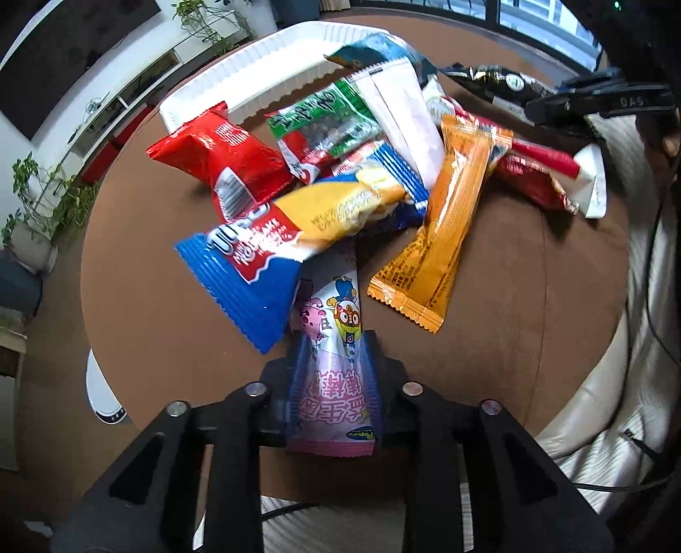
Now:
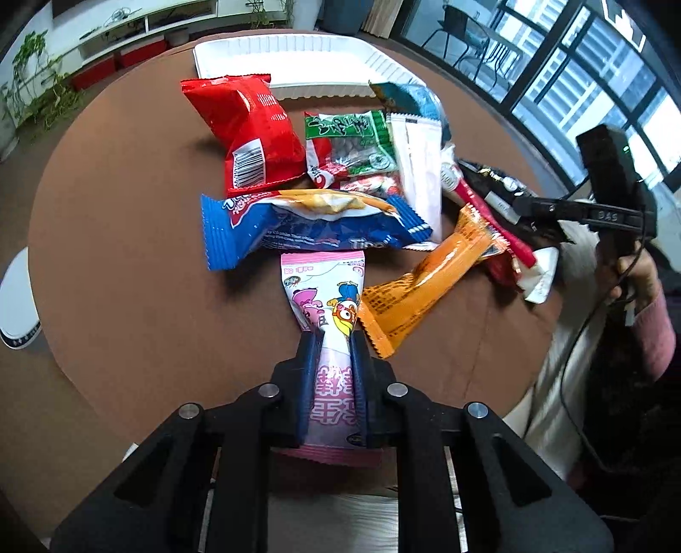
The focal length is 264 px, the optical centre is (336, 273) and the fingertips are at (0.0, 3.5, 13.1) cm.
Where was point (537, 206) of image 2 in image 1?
[551, 108]
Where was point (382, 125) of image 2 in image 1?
[352, 91]
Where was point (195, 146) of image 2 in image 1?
[192, 193]
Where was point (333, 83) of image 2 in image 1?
[293, 74]
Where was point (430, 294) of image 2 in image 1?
[449, 242]
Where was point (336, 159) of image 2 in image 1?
[315, 147]
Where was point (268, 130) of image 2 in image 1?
[233, 155]
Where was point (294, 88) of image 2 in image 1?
[258, 98]
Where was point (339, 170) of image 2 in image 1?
[319, 157]
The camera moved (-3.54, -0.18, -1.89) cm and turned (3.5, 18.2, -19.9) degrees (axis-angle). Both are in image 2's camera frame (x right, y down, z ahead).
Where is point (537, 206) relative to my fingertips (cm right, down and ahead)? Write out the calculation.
Same point in image 1: (551, 108)
Lens distortion: too large to triangulate
Depth ~ 17.1 cm
Right of the camera ~ 17.3 cm
Down from the camera ~ -5.8 cm
From the fingertips = (right, down, depth) - fingertips = (17.3, -5.8, 17.1) - (0.0, 3.5, 13.1) = (17.3, -9.3, 4.0) cm
If I closed now, would that point be between the fingertips? no
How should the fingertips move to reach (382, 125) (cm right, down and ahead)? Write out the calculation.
Same point in image 1: (352, 91)
Lens distortion: too large to triangulate
Depth ~ 18.7 cm
Right of the camera ~ 3.8 cm
Down from the camera ~ -12.0 cm
From the fingertips = (right, down, depth) - fingertips = (3.8, -12.0, 18.7) - (0.0, 3.5, 13.1) = (3.8, -15.5, 5.6) cm
If I closed now, would that point be between the fingertips? no
